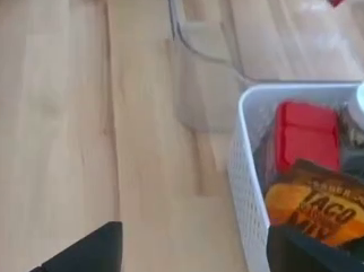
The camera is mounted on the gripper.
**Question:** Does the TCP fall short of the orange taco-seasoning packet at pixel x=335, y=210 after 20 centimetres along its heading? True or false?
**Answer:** False.

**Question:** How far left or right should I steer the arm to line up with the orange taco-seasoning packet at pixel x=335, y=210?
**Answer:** Approximately 4.1 inches to the right.

